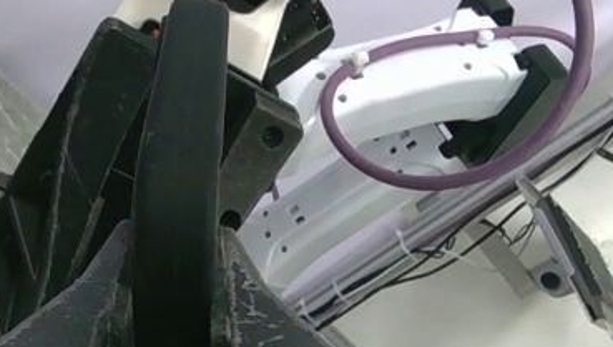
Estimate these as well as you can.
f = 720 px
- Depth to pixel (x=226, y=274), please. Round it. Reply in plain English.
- 11 centimetres, roughly.
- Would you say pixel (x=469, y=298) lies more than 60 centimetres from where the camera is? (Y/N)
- Y
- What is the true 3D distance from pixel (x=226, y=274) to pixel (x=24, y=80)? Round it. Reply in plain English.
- Estimated: 79 centimetres.
